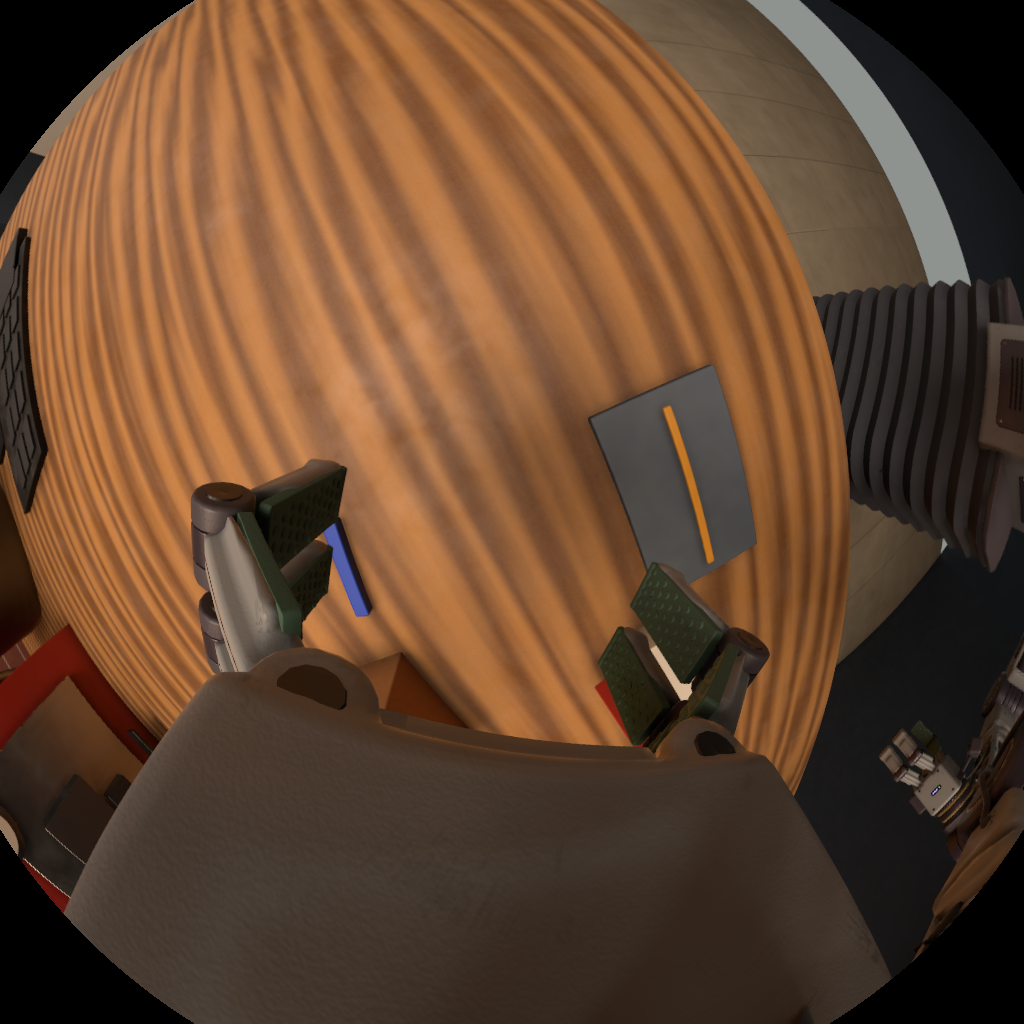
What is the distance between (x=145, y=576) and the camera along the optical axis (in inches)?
11.10

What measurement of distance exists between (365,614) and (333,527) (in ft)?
0.272

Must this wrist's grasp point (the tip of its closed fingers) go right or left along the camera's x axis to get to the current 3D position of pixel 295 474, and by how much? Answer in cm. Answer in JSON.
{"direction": "left", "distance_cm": 5.1}

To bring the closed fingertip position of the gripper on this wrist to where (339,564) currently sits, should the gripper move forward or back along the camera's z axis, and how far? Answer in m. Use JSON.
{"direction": "forward", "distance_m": 0.149}

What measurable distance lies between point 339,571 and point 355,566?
0.59 inches

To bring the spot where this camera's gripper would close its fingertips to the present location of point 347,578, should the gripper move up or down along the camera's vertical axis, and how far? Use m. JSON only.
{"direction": "down", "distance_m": 0.032}

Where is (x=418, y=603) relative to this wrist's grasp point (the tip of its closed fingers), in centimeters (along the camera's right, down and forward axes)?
(-7.4, 5.7, 18.0)

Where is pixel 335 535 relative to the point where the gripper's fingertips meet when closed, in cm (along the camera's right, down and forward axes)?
(-13.3, -0.5, 14.1)

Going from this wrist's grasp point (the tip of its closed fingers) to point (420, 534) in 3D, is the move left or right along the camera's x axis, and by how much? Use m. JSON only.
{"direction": "left", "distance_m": 0.065}

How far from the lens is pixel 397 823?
0.021 metres

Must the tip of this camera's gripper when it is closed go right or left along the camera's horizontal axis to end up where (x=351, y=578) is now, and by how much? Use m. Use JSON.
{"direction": "left", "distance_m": 0.125}

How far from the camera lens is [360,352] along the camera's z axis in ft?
0.785

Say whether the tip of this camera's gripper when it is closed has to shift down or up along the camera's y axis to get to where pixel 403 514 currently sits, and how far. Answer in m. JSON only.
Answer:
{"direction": "up", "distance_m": 0.022}

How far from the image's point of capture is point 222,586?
46 millimetres

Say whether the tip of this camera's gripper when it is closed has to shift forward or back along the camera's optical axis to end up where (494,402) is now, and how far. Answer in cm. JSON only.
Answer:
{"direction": "forward", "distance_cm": 13.2}

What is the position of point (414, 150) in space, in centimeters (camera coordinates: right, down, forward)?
(-8.0, -29.7, 18.4)

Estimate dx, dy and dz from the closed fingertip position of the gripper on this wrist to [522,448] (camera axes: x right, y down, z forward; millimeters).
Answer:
(17, -72, 144)

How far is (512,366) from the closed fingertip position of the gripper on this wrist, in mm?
181

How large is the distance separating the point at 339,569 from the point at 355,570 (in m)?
0.014

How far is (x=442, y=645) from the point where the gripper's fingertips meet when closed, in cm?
22.8
